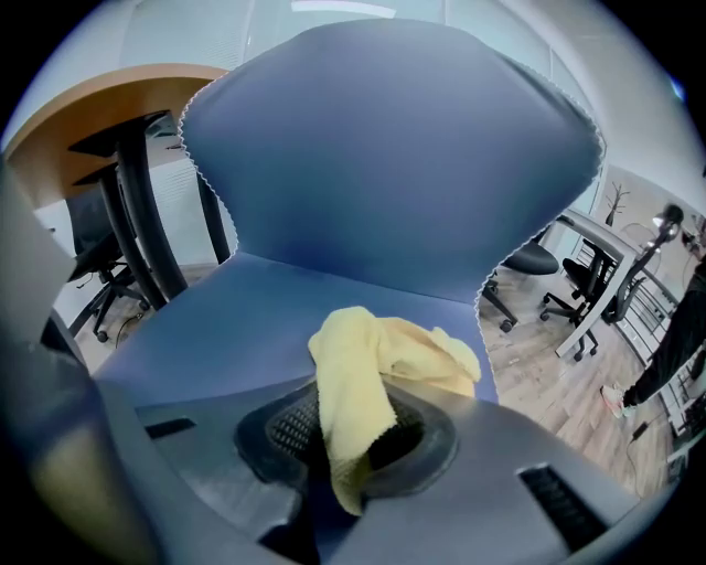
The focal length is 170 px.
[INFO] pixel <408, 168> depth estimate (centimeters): 12.1
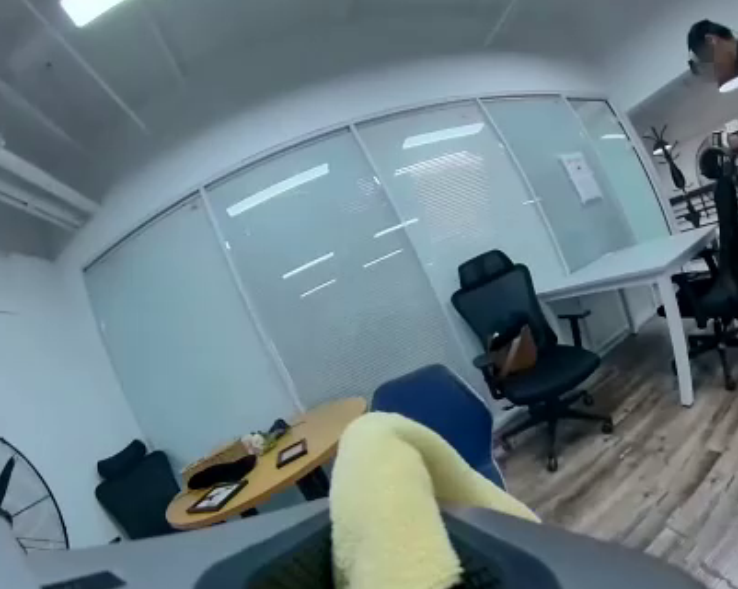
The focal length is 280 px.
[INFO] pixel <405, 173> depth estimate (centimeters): 185.0
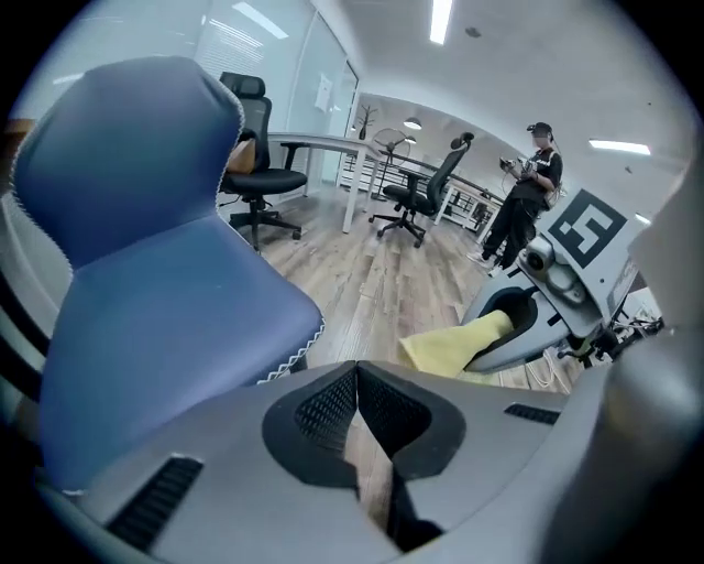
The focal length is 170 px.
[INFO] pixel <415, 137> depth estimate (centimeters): 302.7
